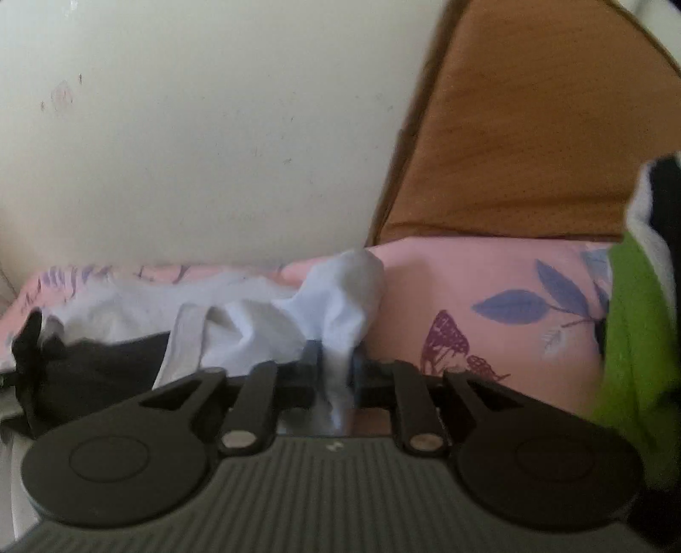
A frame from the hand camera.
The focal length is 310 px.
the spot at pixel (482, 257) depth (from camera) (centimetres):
17
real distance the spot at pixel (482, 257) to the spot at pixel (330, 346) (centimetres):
11
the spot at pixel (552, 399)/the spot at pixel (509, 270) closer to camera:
spot at pixel (552, 399)
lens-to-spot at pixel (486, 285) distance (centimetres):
16
